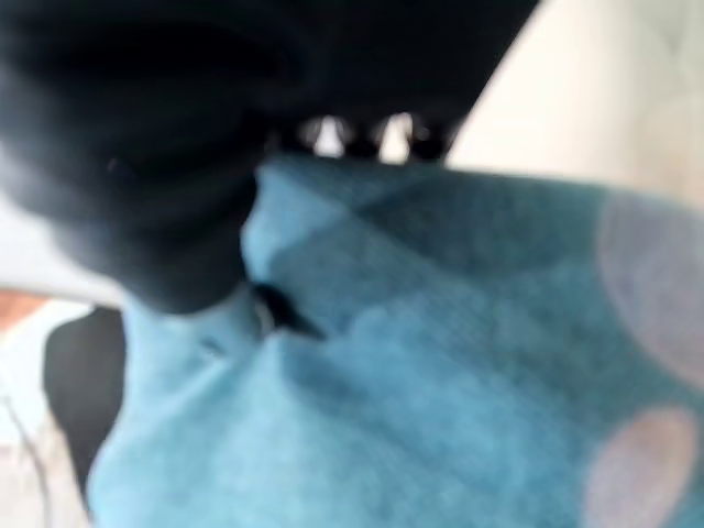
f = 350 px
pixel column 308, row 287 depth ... 97 mm
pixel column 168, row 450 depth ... 107 mm
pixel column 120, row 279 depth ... 64 mm
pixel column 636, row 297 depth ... 86 mm
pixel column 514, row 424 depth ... 80 mm
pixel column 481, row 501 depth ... 80 mm
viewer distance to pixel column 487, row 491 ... 81 mm
